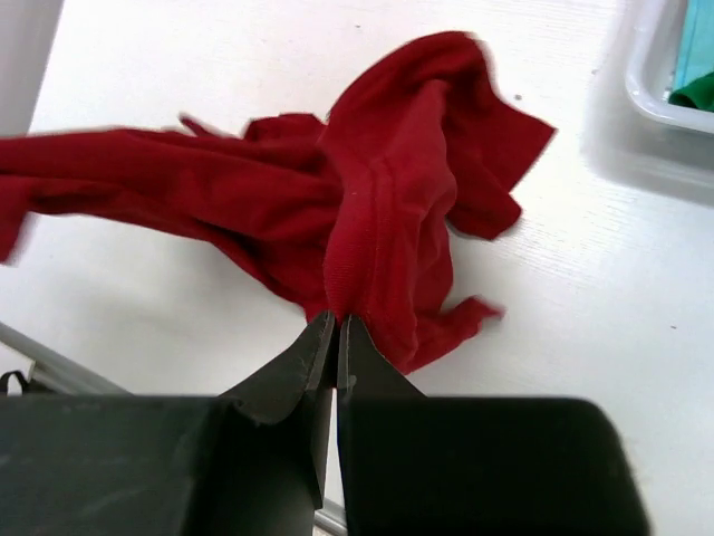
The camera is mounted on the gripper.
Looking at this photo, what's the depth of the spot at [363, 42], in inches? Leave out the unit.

20.2

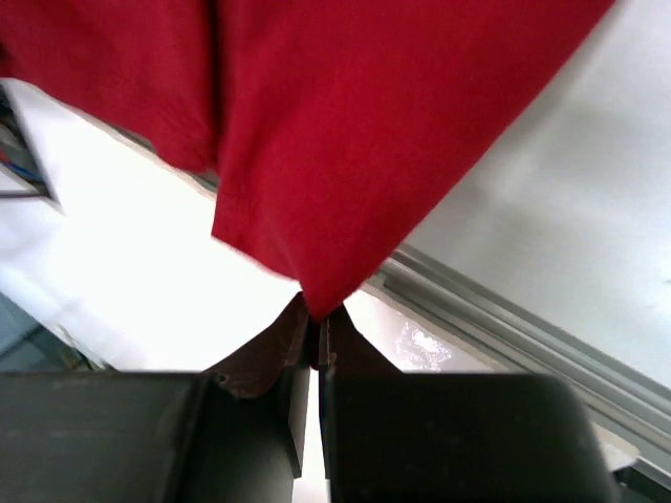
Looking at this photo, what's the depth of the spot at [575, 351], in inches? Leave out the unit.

6.6

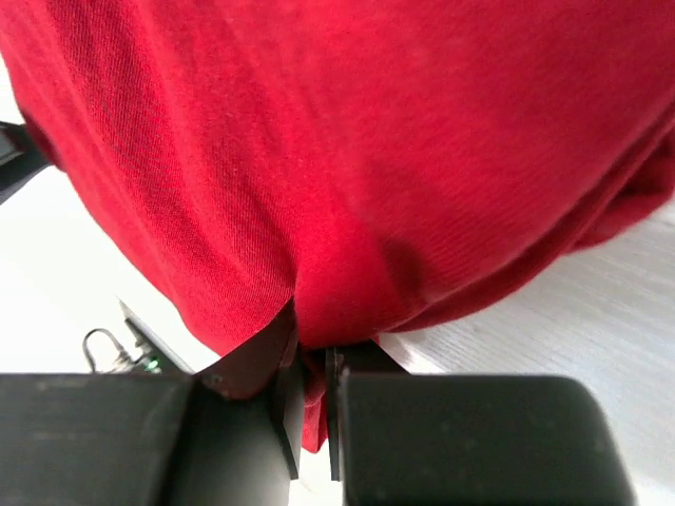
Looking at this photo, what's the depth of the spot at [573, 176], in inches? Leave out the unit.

2.9

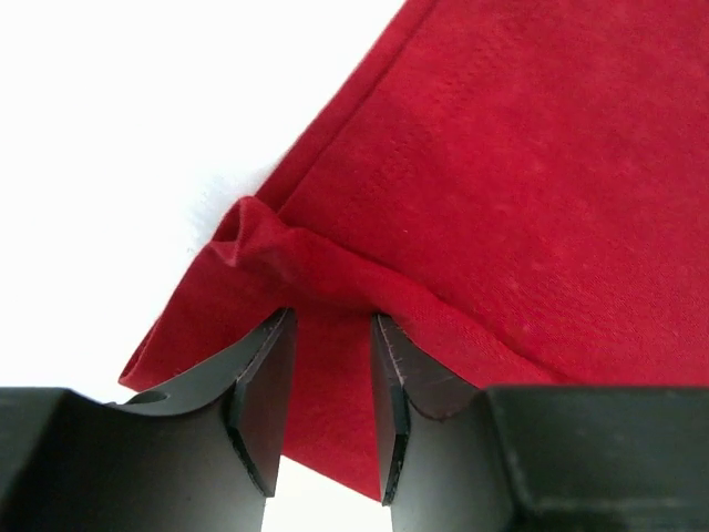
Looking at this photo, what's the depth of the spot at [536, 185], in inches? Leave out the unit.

5.6

